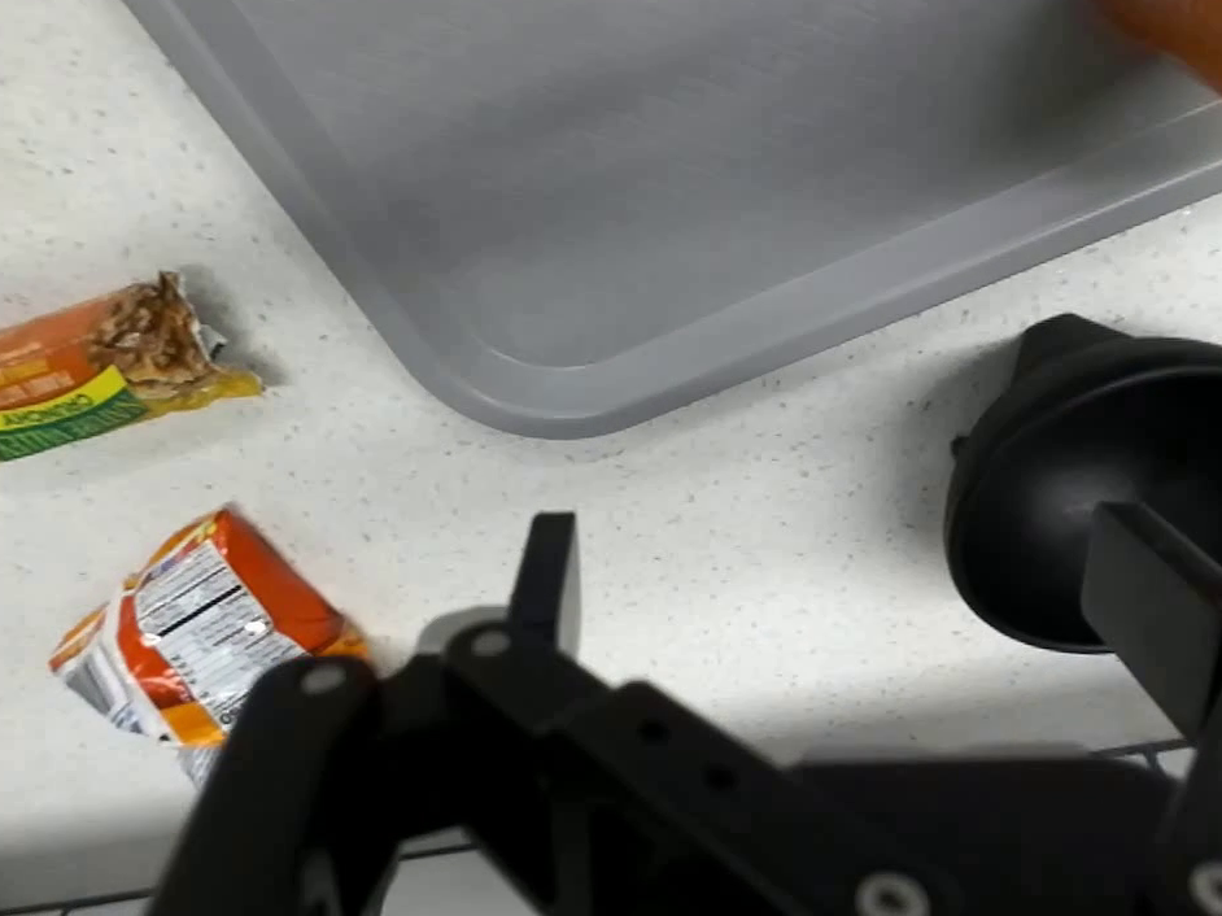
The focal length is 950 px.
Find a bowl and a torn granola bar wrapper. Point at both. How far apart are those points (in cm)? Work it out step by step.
Bowl: pixel (1217, 424), depth ≈ 31.7 cm
Torn granola bar wrapper: pixel (49, 384), depth ≈ 30.7 cm
Difference in the image plane ≈ 38.4 cm
Depth difference = 31.7 - 30.7 = 1.0 cm
Total distance = √(difference in the image plane² + depth difference²) = √(38.4² + 1.0²) = 38.4 cm
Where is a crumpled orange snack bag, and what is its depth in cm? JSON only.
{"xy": [214, 618], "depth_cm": 37.0}
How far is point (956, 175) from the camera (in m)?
0.293
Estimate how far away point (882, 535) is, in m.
0.386
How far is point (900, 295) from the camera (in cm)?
30.2
